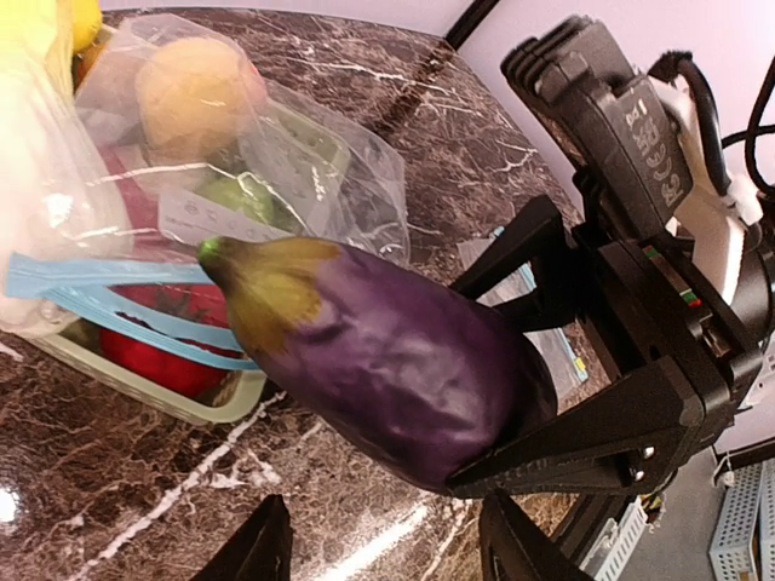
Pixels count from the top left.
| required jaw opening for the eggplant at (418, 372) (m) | 0.051 |
